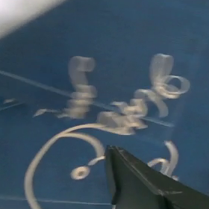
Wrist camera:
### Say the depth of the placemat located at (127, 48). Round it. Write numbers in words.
twelve inches

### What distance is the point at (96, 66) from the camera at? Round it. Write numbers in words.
twelve inches

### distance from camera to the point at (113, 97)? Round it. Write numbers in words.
thirteen inches

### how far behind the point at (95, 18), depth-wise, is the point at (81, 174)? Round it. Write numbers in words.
three inches

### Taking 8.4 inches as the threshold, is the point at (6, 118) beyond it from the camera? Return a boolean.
true

